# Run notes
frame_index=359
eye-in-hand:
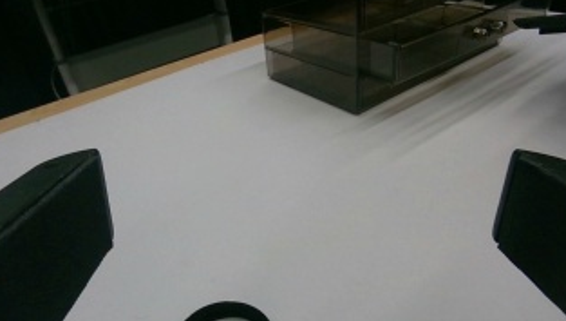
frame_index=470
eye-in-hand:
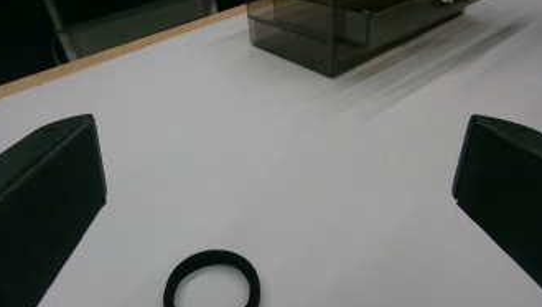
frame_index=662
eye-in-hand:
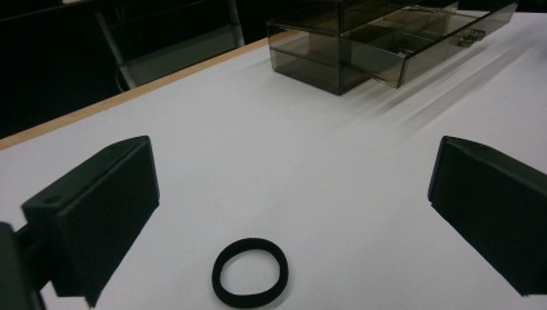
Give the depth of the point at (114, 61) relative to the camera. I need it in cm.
around 155.8 cm
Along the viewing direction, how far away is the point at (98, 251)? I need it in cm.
around 6.2 cm
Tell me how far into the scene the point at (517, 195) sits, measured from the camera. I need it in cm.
around 6.4 cm
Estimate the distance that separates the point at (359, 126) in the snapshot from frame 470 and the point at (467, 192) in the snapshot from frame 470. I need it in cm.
around 19.1 cm
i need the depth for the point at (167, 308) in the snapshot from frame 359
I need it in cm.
around 19.4 cm
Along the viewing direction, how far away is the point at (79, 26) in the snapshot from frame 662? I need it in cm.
around 145.9 cm
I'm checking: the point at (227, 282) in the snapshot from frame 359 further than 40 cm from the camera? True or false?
false
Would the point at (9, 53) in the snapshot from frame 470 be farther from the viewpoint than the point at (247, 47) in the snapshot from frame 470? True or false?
true
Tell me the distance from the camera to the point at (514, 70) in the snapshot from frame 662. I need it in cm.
around 32.6 cm
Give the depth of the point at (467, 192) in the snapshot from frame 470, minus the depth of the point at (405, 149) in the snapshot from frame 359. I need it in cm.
-20.5 cm
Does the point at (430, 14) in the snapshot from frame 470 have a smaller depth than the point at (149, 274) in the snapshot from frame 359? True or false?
false
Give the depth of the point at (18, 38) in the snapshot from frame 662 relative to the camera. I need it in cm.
around 136.9 cm
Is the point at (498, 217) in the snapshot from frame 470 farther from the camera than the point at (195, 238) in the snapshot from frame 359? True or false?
false
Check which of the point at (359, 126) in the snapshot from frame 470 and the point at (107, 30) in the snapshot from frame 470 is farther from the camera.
the point at (107, 30) in the snapshot from frame 470
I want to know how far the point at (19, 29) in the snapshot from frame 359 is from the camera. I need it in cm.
around 144.8 cm
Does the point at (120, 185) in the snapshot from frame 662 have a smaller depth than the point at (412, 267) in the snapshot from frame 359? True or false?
true
